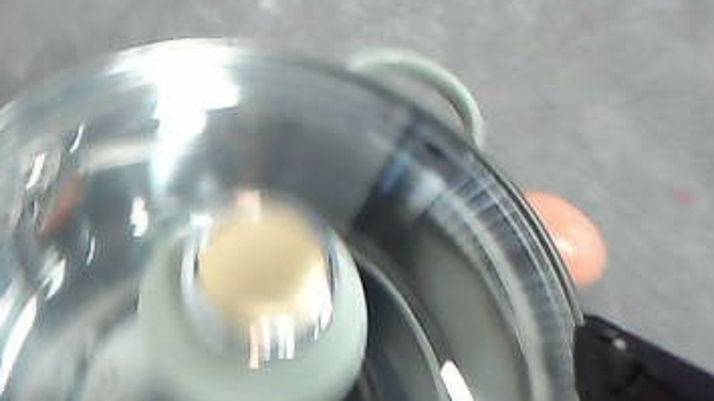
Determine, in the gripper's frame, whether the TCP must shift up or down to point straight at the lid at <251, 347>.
Move down.
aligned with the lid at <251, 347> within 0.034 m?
No
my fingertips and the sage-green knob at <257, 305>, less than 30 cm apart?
Yes
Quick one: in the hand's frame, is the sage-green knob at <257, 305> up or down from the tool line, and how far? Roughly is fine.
Shift 5 cm down.
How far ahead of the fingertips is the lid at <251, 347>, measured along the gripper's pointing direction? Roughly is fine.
About 11 cm, forward only.
